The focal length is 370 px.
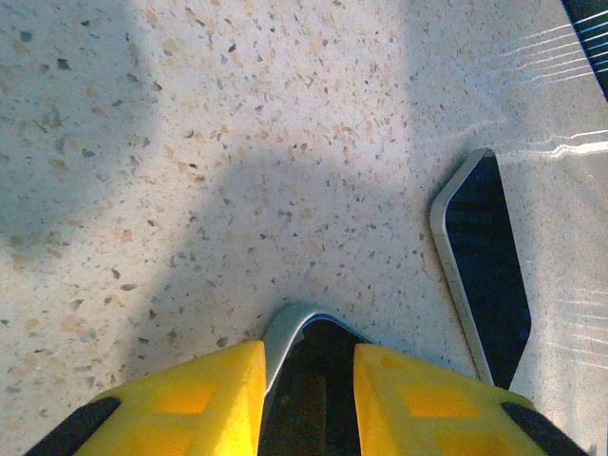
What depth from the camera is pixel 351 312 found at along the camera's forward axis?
0.473ft

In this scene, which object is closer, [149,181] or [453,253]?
[149,181]

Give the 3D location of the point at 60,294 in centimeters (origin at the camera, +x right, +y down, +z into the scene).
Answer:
(-5.4, 1.5, 8.1)

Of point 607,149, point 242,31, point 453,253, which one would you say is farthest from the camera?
point 607,149

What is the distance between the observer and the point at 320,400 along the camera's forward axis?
4.48 inches

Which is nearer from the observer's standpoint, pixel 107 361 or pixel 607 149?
pixel 107 361

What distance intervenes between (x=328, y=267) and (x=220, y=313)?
0.148 feet

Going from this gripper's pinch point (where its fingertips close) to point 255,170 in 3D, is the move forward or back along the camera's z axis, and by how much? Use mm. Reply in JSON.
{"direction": "forward", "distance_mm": 21}

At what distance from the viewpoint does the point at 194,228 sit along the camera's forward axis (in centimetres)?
10.1

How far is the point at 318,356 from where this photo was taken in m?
0.116

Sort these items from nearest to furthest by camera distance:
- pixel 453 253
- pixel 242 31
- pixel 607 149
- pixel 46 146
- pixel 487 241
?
pixel 46 146 → pixel 242 31 → pixel 453 253 → pixel 487 241 → pixel 607 149

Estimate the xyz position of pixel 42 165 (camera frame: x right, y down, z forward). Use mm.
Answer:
(-56, -13, 78)

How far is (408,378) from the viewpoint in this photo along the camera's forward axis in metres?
0.071

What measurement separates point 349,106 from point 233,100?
0.052 metres

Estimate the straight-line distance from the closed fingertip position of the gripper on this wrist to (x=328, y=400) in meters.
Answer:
0.031

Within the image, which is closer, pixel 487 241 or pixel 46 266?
pixel 46 266

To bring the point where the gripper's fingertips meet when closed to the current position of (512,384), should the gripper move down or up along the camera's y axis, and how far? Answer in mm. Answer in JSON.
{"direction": "down", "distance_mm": 76}

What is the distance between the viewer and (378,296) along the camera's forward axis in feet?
0.510

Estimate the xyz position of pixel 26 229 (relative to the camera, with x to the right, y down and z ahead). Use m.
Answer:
(-0.058, 0.000, 0.076)

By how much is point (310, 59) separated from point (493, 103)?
16.1 centimetres

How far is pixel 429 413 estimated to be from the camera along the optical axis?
0.070 meters

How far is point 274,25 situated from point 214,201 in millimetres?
62

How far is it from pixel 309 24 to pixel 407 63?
6.1 cm

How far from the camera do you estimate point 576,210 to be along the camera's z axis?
1.224 feet

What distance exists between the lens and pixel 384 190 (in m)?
0.158

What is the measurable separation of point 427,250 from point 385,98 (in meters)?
0.075

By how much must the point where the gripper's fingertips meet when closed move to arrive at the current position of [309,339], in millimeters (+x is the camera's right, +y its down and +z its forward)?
(0, 0, 20)
